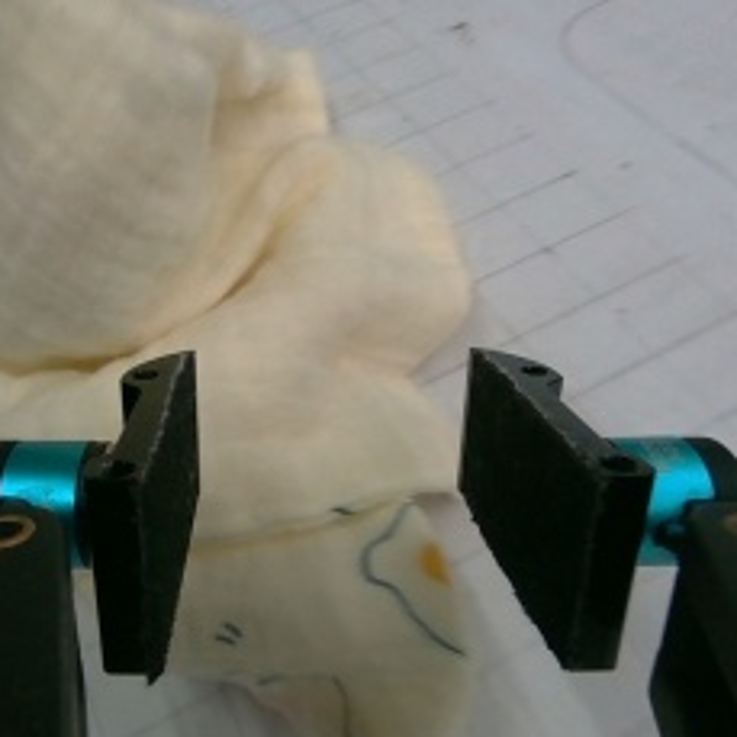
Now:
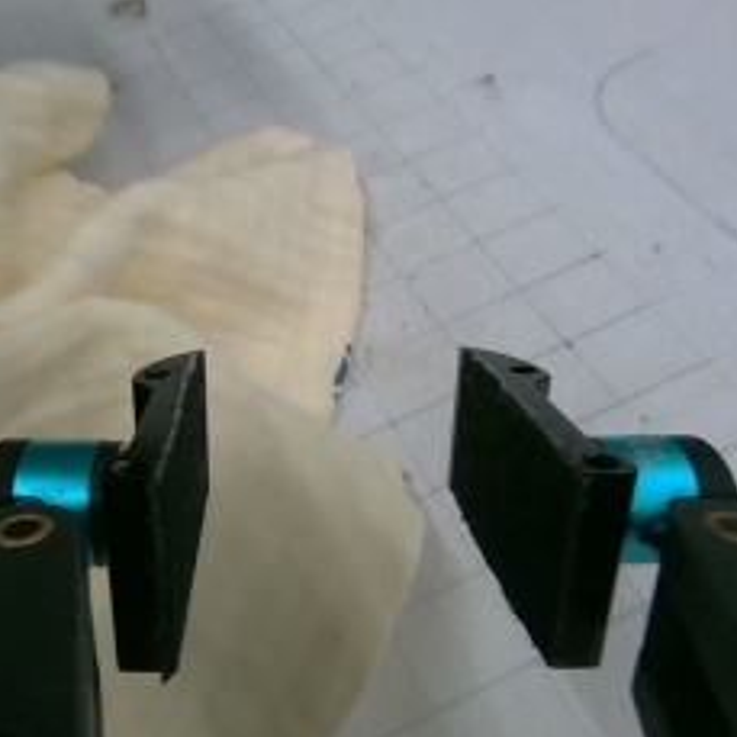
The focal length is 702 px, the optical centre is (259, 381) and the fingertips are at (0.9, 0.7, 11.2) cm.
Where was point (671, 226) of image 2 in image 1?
[636, 147]
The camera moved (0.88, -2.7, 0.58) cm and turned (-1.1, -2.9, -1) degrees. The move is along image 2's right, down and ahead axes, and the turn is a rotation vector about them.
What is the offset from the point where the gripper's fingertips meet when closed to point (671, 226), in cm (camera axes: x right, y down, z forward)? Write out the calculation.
Same point in image 1: (636, 147)
Lens distortion: small
Corrected for the turn = (636, 147) rotated by (1.1, 2.9, 1) degrees = (690, 132)
Disparity in y = 132 - 226 = -94 px
Pixels from centre = 132 - 381 = -249 px
Depth = (focal length * move down - pixels from centre * move ahead) / disparity = (702 * (-2.7) - (-249) * 0.58) / (-94) = (-1895.4 - (-144.42)) / (-94) = -1750.98 / (-94) = 18.6 cm
Right of the camera = (x - centre x) * depth / focal length = (671 - 259) * 18.6 / 702 = 10.9 cm
Down from the camera = (y - centre y) * depth / focal length = (226 - 381) * 18.6 / 702 = -4.1 cm
From the fingertips = (right, down, depth) - fingertips = (10.9, -4.1, 18.6) - (0.9, 0.7, 11.2) = (10.0, -4.8, 7.4) cm
Between the fingers? no
